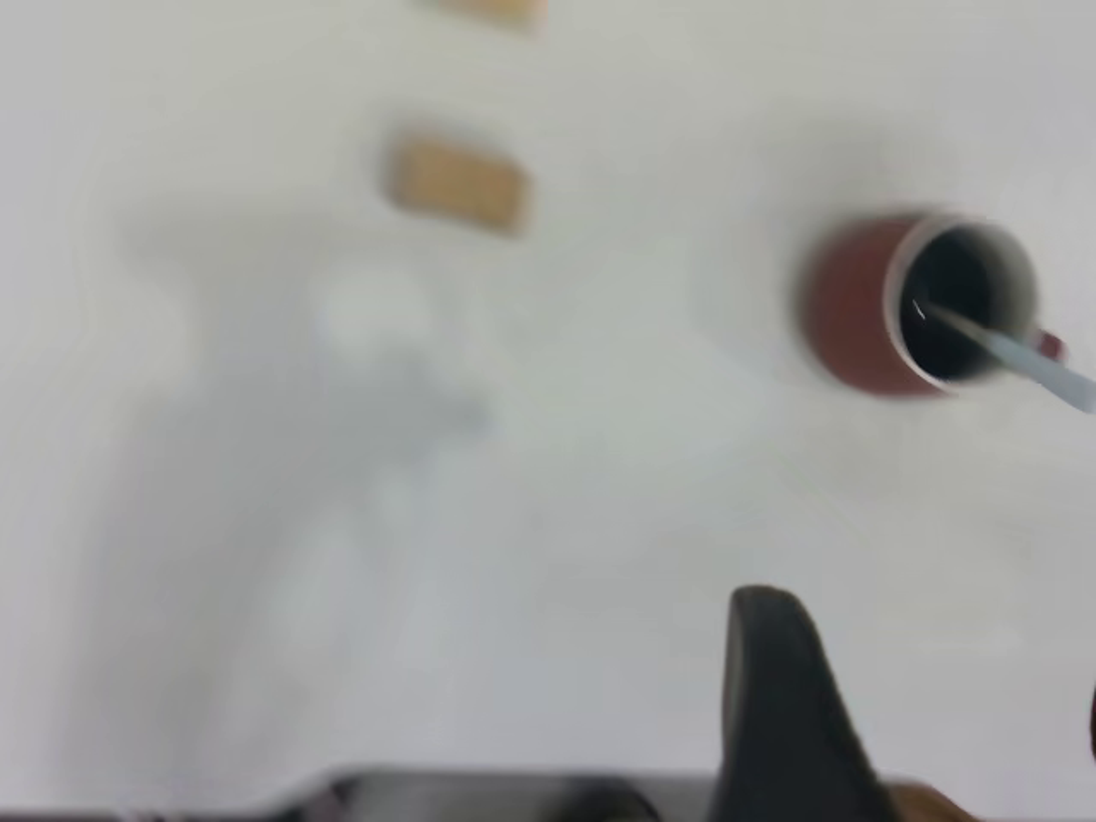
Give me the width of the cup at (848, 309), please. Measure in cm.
Roughly 11.8 cm.
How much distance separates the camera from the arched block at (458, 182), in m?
Roughly 0.496 m.
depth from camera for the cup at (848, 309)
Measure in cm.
Roughly 53.1 cm.
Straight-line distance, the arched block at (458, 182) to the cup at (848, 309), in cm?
Roughly 20.5 cm.
